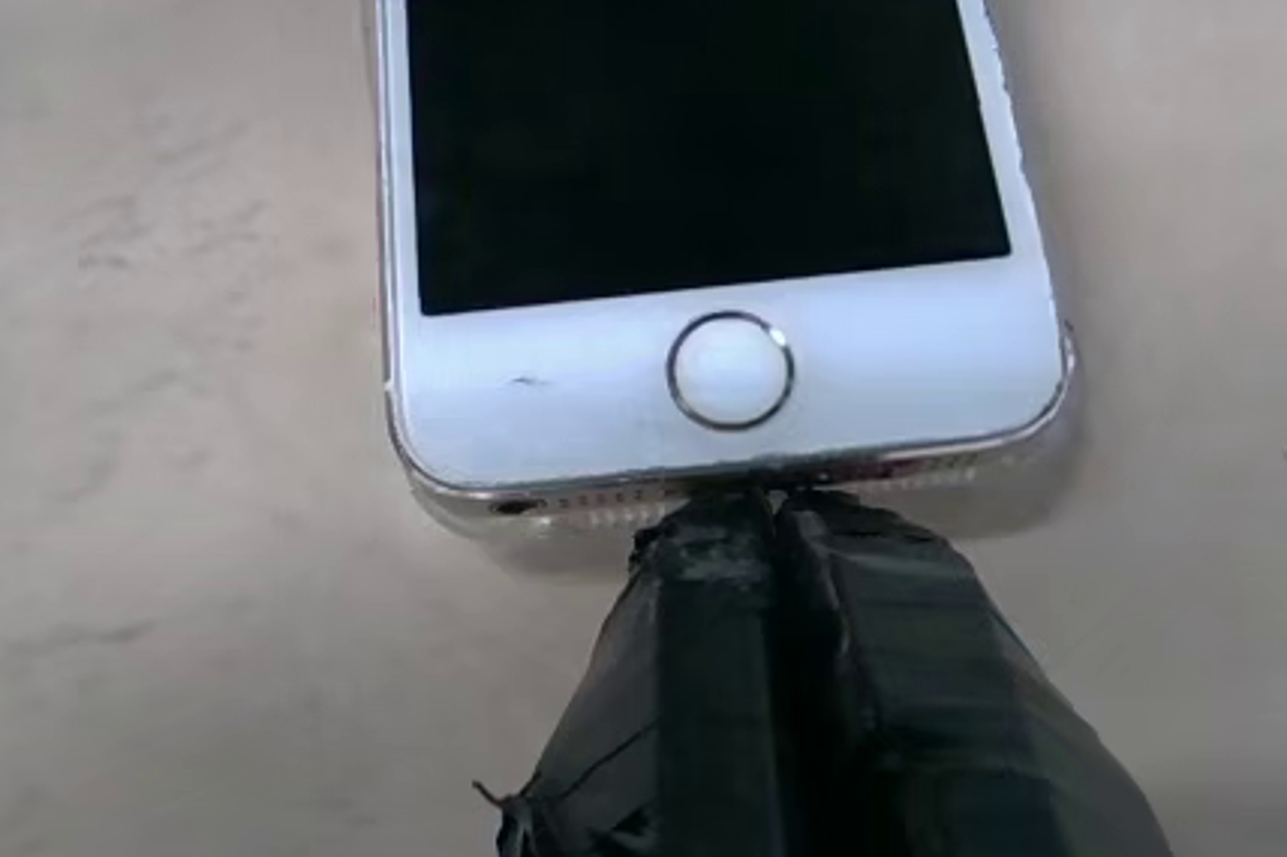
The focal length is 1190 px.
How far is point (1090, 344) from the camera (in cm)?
11.0
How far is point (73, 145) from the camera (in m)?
0.118
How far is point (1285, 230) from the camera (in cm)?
11.3
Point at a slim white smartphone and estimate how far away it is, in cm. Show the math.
Location: (714, 224)
Edges: (380, 121), (1004, 84)
Apparent size = √((1004 − 380)² + (121 − 84)²) = 625 px
Actual size ≈ 5.7 cm
Depth = focal length × actual size ÷ apparent size = 1190 × 5.7 ÷ 625 = 10.9 cm
